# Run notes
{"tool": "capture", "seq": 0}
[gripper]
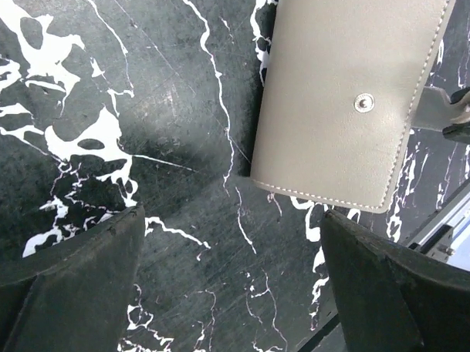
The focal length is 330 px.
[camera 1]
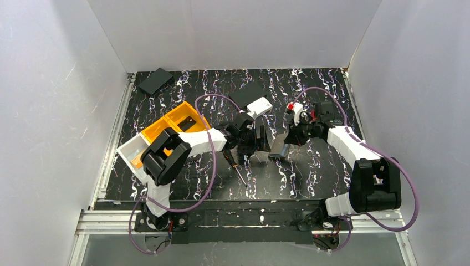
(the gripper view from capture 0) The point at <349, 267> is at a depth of 11.4 centimeters.
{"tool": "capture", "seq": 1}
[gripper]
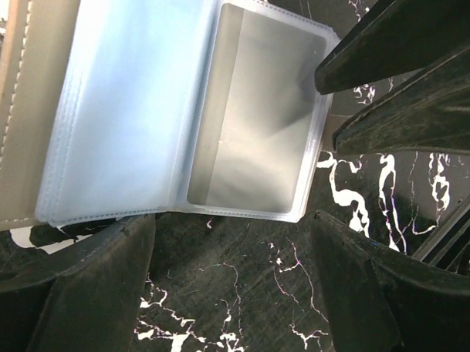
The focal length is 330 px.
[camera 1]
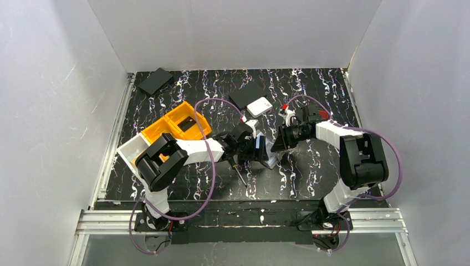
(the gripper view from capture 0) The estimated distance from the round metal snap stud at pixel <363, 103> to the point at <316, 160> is 3.4 centimeters.
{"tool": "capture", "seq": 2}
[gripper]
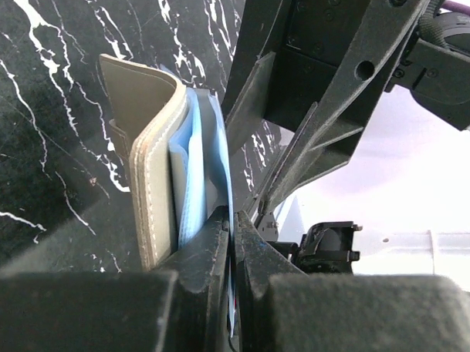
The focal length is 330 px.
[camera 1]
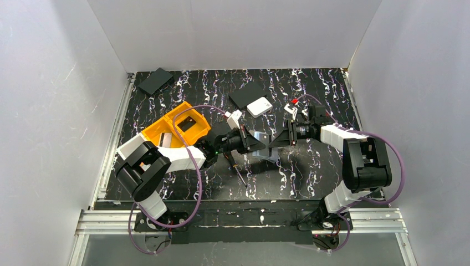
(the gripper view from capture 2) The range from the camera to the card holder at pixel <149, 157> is 8.1 centimeters.
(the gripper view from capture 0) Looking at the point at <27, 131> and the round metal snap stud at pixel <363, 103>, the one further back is the round metal snap stud at pixel <363, 103>.
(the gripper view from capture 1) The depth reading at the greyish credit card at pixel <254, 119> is 14.7 centimeters.
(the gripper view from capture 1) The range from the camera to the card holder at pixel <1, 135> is 8.8 centimeters.
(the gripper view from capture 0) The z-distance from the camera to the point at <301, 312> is 27.6 centimeters.
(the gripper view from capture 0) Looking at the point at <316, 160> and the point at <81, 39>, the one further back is the point at <316, 160>.
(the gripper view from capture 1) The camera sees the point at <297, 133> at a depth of 15.7 centimeters.
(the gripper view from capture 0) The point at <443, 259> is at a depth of 44.3 centimeters.
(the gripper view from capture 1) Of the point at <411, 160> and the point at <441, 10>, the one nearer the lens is the point at <441, 10>.
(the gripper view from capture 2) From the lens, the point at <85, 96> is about 24.0 centimeters away.
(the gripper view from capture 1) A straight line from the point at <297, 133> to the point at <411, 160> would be 14.7 centimeters long.
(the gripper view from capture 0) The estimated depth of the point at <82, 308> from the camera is 9.2 centimeters.
